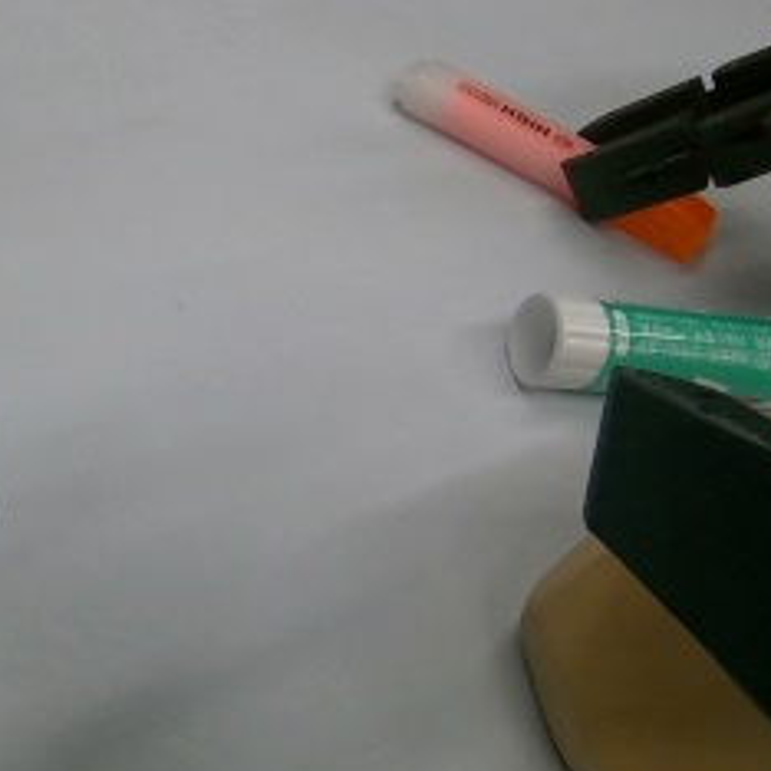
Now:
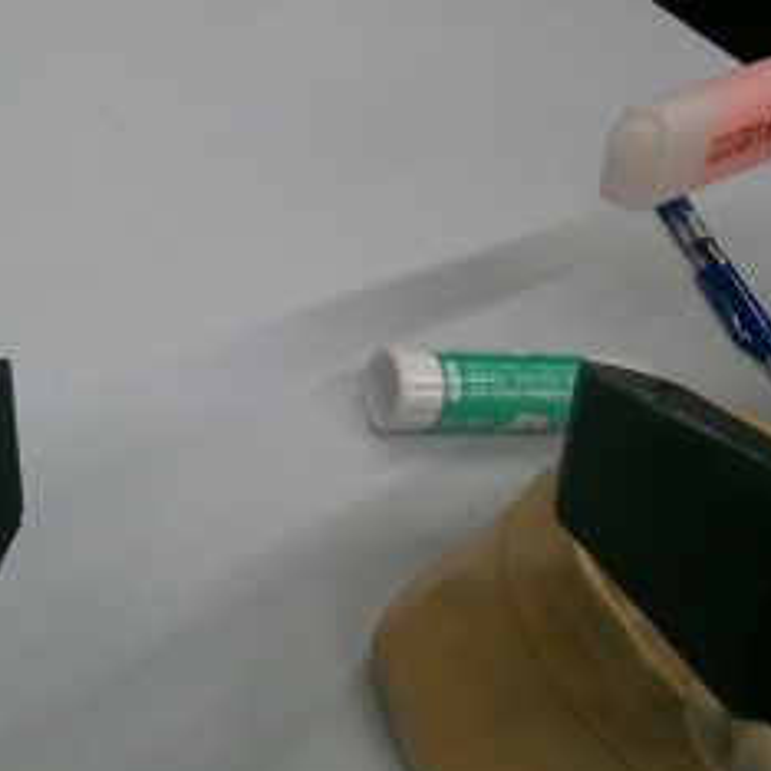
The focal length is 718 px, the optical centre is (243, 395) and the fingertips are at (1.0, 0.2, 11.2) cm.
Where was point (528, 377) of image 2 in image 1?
[710, 335]
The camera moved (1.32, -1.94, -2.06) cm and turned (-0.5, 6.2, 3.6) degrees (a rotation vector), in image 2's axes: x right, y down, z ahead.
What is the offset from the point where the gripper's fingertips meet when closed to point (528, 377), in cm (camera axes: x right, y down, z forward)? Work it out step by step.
In image 1: (710, 335)
Lens distortion: small
Corrected for the turn = (710, 335) rotated by (0.5, -6.2, -3.6) degrees = (602, 307)
Disparity in x = 602 − 528 = 74 px
Pixels from centre = 602 − 243 = 359 px
Depth = (focal length × move right − pixels from centre × move ahead) / disparity = (718 × 1.32 − 359 × (-2.06)) / 74 = (947.76 − (-739.54)) / 74 = 1687.3 / 74 = 22.8 cm
Right of the camera = (x − centre x) × depth / focal length = (528 − 243) × 22.8 / 718 = 9.1 cm
Down from the camera = (y − centre y) × depth / focal length = (377 − 395) × 22.8 / 718 = -0.6 cm
From the fingertips = (right, down, depth) − fingertips = (9.1, -0.6, 22.8) − (1.0, 0.2, 11.2) = (8.1, -0.8, 11.6) cm
Between the fingers? no
